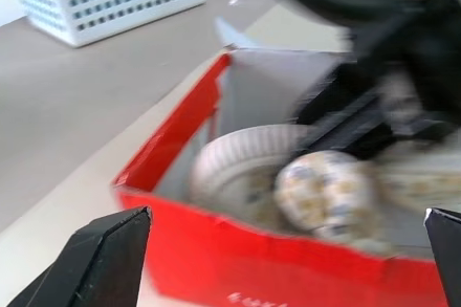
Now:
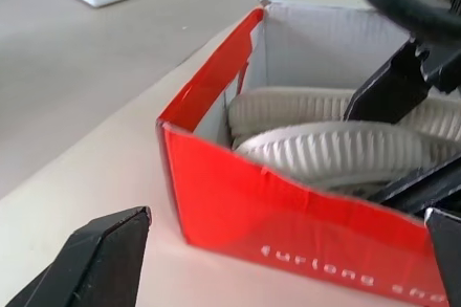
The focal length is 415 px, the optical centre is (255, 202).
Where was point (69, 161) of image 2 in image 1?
[47, 210]
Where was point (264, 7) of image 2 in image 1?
[230, 52]
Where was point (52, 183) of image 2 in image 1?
[30, 234]
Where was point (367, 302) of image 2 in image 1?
out of view
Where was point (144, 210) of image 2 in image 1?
on the gripper
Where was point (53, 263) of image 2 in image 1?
on the gripper
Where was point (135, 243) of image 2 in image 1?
on the gripper
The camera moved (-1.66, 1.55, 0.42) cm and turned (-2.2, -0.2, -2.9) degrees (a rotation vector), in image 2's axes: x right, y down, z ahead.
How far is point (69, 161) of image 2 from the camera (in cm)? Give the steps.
In image 1: (47, 210)
Lens distortion: small
Without the rotation = (47, 210) rotated by (2.2, 0.2, 2.9) degrees = (49, 184)
Shift in y = 184 - 161 = 23 px
Pixels from centre = 184 - 202 = -18 px
Depth = (focal length × move down - pixels from centre × move ahead) / shift = (415 × 1.55 - (-18) × 0.42) / 23 = (643.25 - (-7.56)) / 23 = 650.81 / 23 = 28.3 cm
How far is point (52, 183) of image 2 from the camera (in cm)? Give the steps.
In image 1: (30, 234)
Lens distortion: small
Without the rotation = (30, 234) rotated by (2.2, 0.2, 2.9) degrees = (31, 207)
Shift in y = 207 - 183 = 24 px
Pixels from centre = 207 - 202 = 5 px
Depth = (focal length × move down - pixels from centre × move ahead) / shift = (415 × 1.55 - 5 × 0.42) / 24 = (643.25 - 2.1) / 24 = 641.15 / 24 = 26.7 cm
